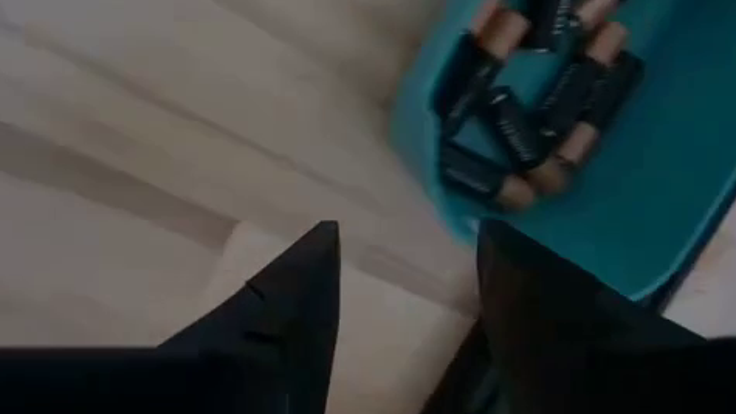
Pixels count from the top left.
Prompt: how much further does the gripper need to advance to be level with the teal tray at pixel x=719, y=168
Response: approx. 0.058 metres

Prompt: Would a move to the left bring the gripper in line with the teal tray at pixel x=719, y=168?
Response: nope

